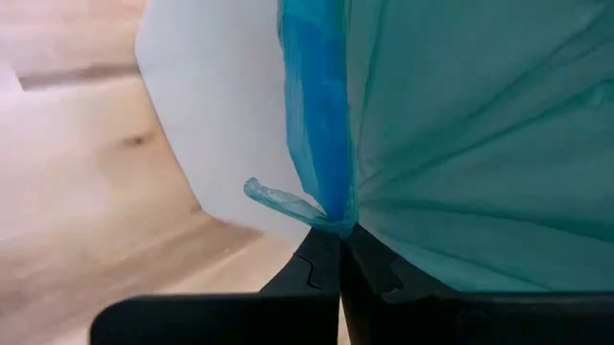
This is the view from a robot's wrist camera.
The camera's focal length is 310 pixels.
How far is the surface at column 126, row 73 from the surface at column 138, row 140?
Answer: Around 0.054 metres, point to point.
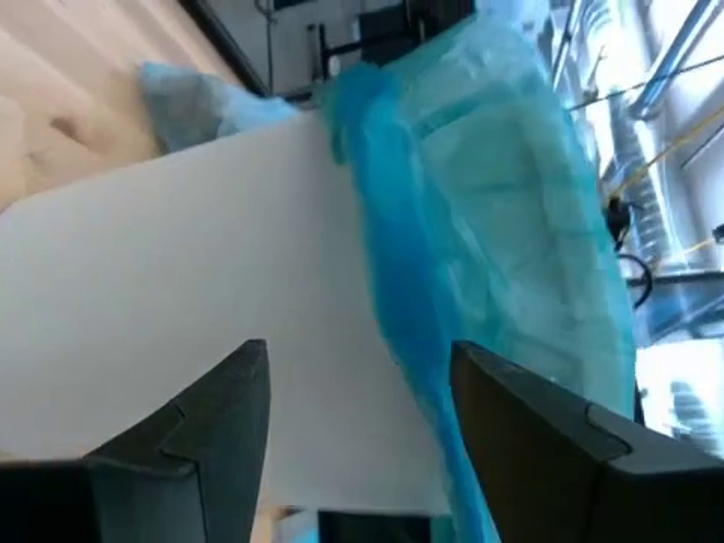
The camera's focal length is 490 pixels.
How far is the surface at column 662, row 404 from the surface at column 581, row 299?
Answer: Around 4.040 metres, point to point.
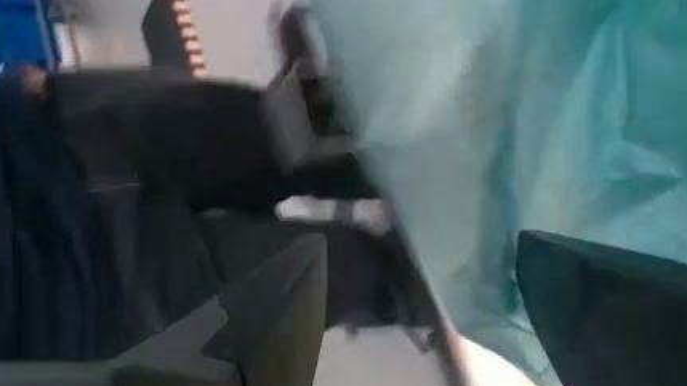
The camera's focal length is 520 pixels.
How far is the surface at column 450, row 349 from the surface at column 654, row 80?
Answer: Around 0.166 metres, point to point.
